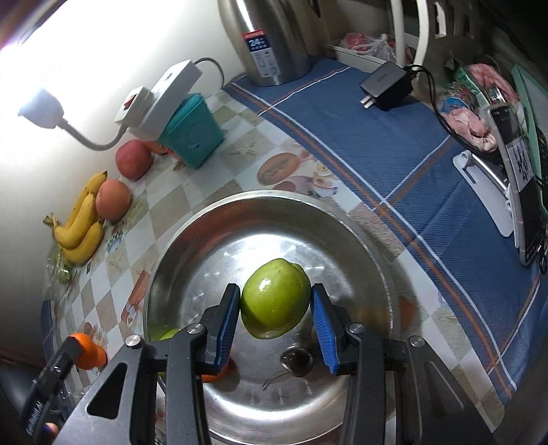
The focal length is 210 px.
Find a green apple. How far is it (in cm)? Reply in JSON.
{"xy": [274, 302], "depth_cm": 10.2}
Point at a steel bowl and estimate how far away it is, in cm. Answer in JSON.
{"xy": [244, 230], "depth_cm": 20.7}
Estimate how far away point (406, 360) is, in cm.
5.7
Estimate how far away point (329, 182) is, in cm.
20.4
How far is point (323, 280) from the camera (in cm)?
17.3
